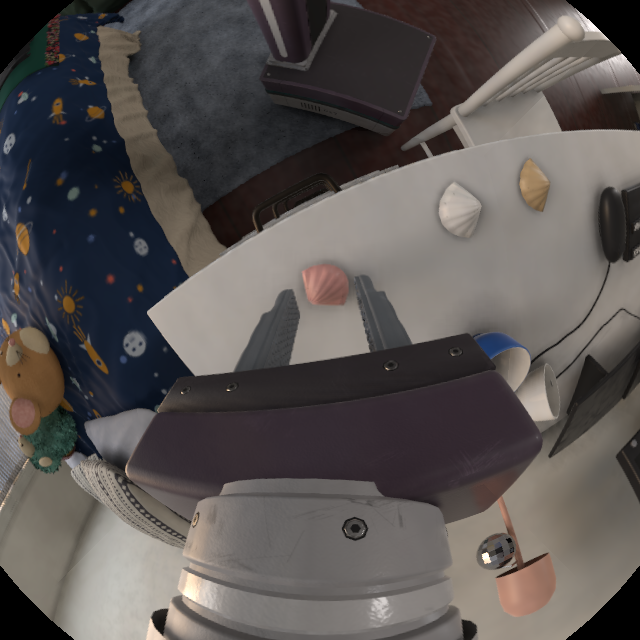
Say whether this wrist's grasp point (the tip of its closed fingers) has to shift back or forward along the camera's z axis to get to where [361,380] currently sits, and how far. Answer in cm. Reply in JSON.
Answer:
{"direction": "back", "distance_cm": 12.0}

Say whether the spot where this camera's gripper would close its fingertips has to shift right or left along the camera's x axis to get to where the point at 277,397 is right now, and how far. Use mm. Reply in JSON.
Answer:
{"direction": "left", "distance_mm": 17}

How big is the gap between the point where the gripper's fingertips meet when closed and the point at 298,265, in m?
0.04

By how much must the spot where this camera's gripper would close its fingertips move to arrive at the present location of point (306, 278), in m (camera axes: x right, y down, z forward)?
(-0.016, -0.016, 0.014)

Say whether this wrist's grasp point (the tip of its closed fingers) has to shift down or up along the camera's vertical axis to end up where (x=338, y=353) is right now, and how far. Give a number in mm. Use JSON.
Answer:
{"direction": "down", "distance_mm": 51}

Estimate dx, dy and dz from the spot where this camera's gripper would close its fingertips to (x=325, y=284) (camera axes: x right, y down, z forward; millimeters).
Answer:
(0, -11, 9)

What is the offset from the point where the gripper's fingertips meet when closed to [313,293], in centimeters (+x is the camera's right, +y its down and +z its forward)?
(-1.0, -0.4, 1.4)

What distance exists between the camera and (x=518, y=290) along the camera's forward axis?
0.648ft

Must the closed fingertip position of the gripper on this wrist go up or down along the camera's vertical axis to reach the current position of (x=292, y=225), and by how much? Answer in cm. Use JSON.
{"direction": "up", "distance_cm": 5.7}

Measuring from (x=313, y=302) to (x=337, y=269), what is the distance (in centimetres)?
3.4

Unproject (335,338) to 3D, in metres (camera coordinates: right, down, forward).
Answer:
(0.015, 0.018, 0.231)

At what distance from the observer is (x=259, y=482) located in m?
0.04

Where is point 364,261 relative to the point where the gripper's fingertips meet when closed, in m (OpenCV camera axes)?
(0.032, -0.030, 0.010)

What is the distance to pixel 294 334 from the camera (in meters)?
0.16

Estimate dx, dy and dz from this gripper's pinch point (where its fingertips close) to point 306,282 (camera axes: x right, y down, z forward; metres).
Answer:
(-0.016, -0.013, 0.015)

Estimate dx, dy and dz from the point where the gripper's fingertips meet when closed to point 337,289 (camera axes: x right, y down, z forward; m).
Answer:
(0.010, -0.007, 0.013)

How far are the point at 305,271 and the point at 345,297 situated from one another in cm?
4.1

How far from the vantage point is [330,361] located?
7.6 centimetres

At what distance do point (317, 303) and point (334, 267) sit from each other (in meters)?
0.03

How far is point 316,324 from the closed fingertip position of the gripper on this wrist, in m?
0.05
